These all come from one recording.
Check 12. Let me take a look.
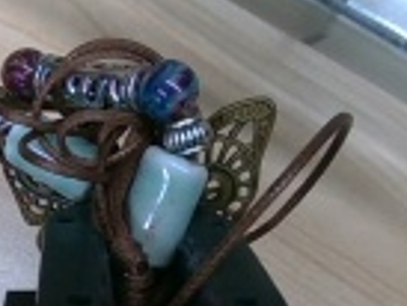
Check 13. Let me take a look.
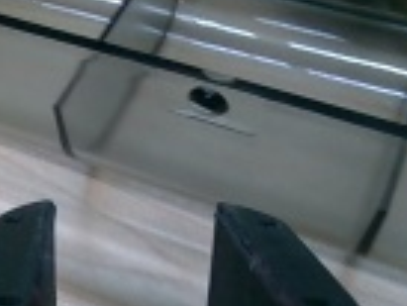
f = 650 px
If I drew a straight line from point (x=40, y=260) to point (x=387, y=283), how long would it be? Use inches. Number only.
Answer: 3.0
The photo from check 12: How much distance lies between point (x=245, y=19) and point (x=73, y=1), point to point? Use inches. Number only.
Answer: 1.6
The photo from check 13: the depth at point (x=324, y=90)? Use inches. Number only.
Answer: 6.3
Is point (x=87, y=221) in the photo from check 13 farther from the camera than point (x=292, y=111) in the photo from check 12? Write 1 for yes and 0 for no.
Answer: 0
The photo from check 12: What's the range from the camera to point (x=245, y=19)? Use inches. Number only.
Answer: 6.4
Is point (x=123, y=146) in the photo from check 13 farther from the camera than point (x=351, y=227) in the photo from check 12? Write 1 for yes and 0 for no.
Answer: 0
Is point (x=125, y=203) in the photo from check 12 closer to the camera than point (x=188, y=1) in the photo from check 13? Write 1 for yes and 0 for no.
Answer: 1
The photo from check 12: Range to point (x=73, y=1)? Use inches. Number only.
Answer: 6.2
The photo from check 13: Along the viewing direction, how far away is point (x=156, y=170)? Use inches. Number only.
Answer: 5.6
